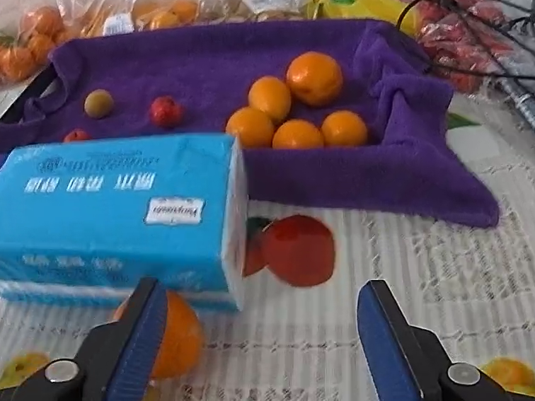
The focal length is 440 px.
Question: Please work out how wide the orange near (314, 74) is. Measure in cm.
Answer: 4.4 centimeters

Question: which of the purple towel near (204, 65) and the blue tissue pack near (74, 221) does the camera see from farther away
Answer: The purple towel

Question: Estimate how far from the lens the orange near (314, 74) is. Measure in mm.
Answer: 323 millimeters

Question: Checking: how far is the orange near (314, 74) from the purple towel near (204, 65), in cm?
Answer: 14.2 centimeters

